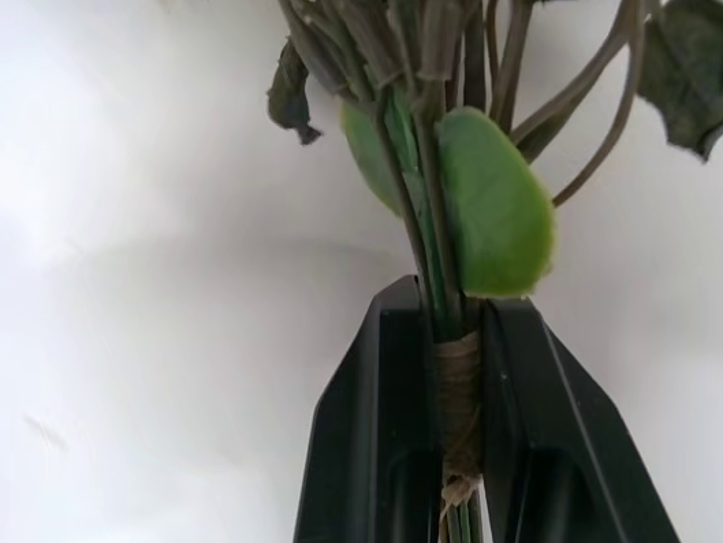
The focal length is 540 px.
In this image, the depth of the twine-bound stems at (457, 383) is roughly 8.2 cm.
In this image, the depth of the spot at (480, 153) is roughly 7.2 cm.
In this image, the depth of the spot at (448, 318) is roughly 8.1 cm.
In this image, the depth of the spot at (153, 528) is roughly 13.1 cm.
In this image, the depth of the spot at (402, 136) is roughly 7.9 cm.
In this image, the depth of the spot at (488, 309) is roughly 8.2 cm.
